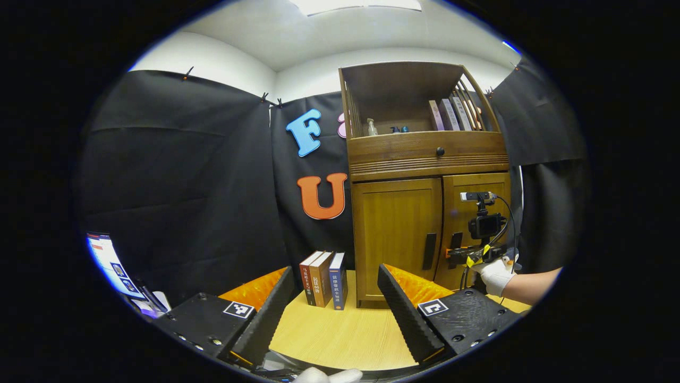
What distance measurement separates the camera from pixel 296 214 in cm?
101.0

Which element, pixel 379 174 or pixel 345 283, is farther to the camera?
pixel 345 283

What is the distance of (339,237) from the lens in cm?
97.4

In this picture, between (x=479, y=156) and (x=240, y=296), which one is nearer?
(x=240, y=296)

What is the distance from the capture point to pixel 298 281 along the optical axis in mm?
1025

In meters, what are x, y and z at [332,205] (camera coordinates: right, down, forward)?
(-0.030, 0.074, 0.976)

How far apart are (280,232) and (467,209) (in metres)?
0.976

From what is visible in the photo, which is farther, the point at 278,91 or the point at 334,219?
the point at 278,91

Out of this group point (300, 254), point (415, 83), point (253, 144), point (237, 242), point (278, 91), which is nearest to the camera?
point (415, 83)

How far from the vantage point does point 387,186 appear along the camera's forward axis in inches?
18.20

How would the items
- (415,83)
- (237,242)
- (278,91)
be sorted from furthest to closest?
(278,91), (237,242), (415,83)

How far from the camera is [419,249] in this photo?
1.448 ft

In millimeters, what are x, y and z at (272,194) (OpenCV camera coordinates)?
(-398, 5, 985)

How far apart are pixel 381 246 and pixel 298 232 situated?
675 millimetres

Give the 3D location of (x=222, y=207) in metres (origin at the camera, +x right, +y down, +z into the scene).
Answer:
(-0.564, 0.075, 0.694)

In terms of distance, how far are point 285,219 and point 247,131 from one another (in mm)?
673

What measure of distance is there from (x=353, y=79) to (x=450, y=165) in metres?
0.567

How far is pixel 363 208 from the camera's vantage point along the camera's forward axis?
1.596 feet

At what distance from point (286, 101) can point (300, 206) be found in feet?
2.903

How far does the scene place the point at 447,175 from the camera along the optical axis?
1.351 feet

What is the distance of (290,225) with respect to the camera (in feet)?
3.388

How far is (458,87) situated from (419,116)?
0.304 metres

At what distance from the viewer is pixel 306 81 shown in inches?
46.34
